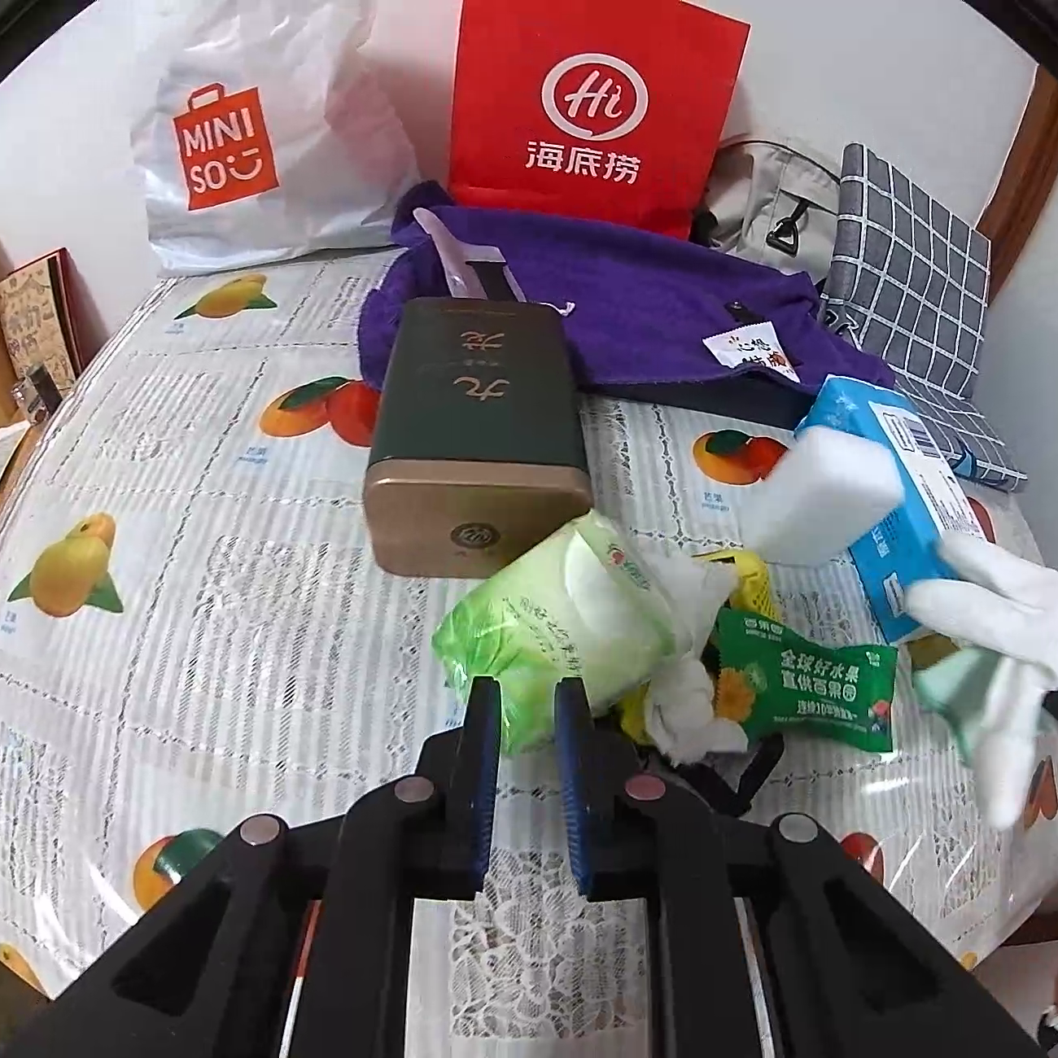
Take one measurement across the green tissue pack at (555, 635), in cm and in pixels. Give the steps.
Real size ~ 5.5 cm
Endpoints: (507, 566), (607, 710)
Apparent size = sqrt((607 - 507)**2 + (710 - 566)**2) = 175 px
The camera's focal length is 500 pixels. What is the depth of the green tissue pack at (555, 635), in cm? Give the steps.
Distance from the camera = focal length * real size / apparent size = 500 * 5.5 / 175 = 15.7 cm
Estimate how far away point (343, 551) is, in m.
0.210
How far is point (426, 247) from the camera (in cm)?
27.7
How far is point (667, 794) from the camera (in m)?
0.074
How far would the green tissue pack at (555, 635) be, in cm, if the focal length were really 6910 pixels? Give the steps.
Distance from the camera = focal length * real size / apparent size = 6910 * 5.5 / 175 = 217.2 cm
